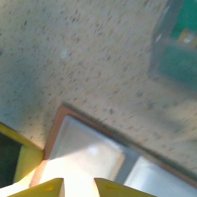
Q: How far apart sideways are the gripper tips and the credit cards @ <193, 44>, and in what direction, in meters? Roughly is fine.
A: Right 0.06 m
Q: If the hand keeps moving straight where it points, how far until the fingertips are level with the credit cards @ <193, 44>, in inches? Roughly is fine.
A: 2 in
